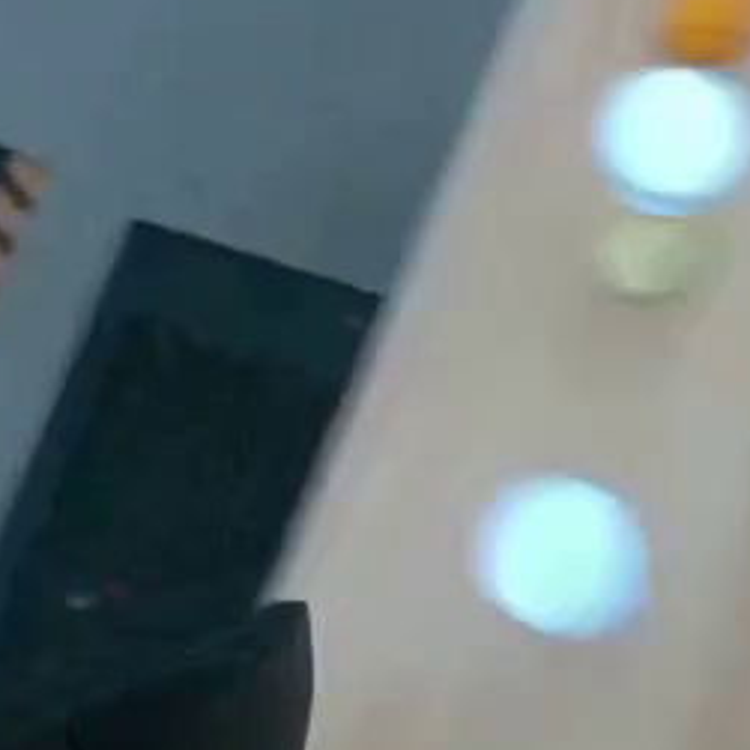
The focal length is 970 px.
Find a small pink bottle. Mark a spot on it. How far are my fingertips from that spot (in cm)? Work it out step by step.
Where the fingertips would meet: at (595, 645), depth ≈ 11.0 cm
Small pink bottle: at (560, 554), depth ≈ 16.1 cm
Forward = object depth - fingertip depth = 16.1 - 11.0 = 5.1 cm
Right of the fingertips ≈ -0.1 cm
Down from the fingertips ≈ -0.6 cm
Straight-line distance = sqrt(forward^2 + right^2 + down^2) = sqrt(5.1^2 + (-0.1)^2 + (-0.6)^2) = 5.1 cm
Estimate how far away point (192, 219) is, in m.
1.29
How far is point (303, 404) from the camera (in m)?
0.66
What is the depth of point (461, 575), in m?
0.22
